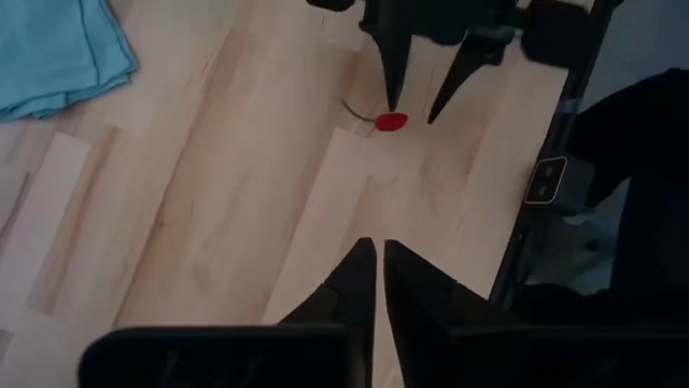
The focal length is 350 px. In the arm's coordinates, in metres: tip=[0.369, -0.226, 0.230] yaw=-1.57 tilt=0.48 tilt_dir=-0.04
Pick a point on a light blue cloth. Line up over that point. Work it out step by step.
Light blue cloth: pixel (68, 59)
Where the gripper would land: (353, 247)
Offset right in the image ~ -0.291 m
Offset up in the image ~ 0.189 m
Image right, in the arm's axes = (cos(yaw), sin(yaw)) = (cos(-1.57), sin(-1.57)) = (0.001, -1.000)
Image up, in the arm's axes = (-sin(yaw), cos(yaw)) = (1.000, 0.001)
Move = offset right * image right + offset up * image up = -0.291 * (0.001, -1.000) + 0.189 * (1.000, 0.001) = (0.189, 0.291) m
New position = tip + move = (0.369, -0.226) + (0.189, 0.291) = (0.558, 0.065) m
Distance to move = sqrt(0.189**2 + 0.291**2) = 0.347 m
Lined up before the move (within 0.02 m)? 0.347 >= 0.02, so no
